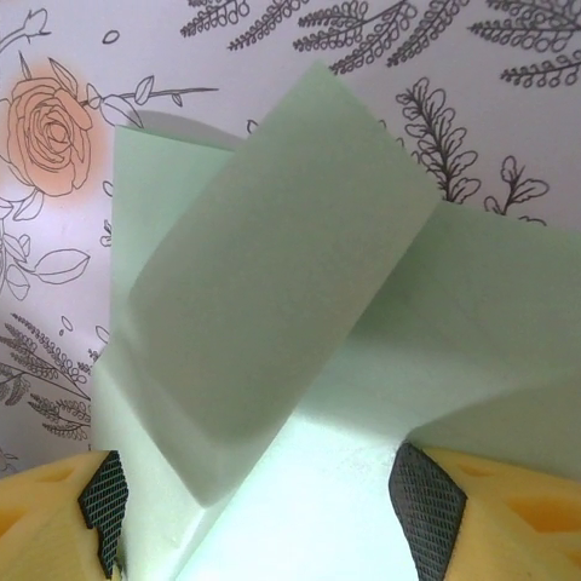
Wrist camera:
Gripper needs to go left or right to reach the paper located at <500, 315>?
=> right
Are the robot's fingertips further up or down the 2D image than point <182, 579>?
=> up
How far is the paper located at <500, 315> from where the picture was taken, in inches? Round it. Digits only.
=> 3
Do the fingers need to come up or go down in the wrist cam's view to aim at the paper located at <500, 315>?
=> up
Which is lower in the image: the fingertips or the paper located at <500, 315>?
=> the fingertips
